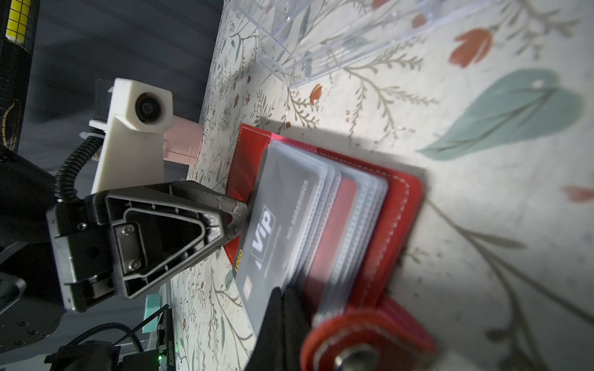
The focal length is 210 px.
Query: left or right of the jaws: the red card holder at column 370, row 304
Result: right
